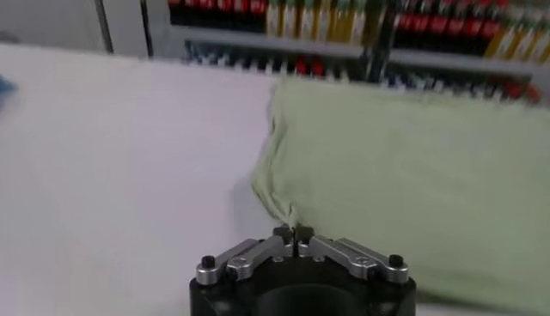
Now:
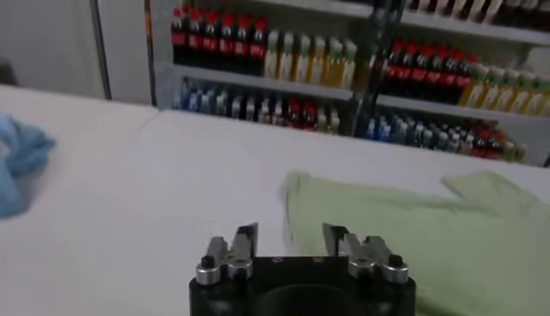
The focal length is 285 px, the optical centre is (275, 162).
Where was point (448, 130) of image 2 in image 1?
[471, 89]
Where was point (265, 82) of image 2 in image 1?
[268, 42]
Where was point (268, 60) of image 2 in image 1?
[270, 15]
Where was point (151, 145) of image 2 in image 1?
[123, 92]
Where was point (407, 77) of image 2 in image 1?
[425, 27]
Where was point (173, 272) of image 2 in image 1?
[118, 214]
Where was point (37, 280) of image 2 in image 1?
out of view
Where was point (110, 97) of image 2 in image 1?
hidden
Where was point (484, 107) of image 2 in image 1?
[515, 59]
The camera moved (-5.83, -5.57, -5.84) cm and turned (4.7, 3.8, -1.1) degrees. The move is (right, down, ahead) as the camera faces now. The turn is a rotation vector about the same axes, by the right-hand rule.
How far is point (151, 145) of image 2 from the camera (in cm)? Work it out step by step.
In image 1: (123, 92)
Lens distortion: small
With the camera's turn undone = (123, 92) rotated by (-4.7, -3.8, 1.1) degrees = (102, 111)
Shift in x = 102 − 151 = -49 px
Pixels from centre = 102 − 275 = -173 px
Depth = (focal length × move right − pixels from centre × move ahead) / shift = (285 × (-5.83) − (-173) × (-5.84)) / (-49) = (-1661.55 − 1010.32) / (-49) = -2671.87 / (-49) = 54.5 cm
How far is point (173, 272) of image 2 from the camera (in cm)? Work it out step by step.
In image 1: (118, 214)
Lens distortion: small
With the camera's turn undone = (118, 214) rotated by (-4.7, -3.8, 1.1) degrees = (88, 238)
Shift in x = 88 − 173 = -85 px
Pixels from centre = 88 − 275 = -187 px
Depth = (focal length × move right − pixels from centre × move ahead) / shift = (285 × (-5.83) − (-187) × (-5.84)) / (-85) = (-1661.55 − 1092.08) / (-85) = -2753.63 / (-85) = 32.4 cm
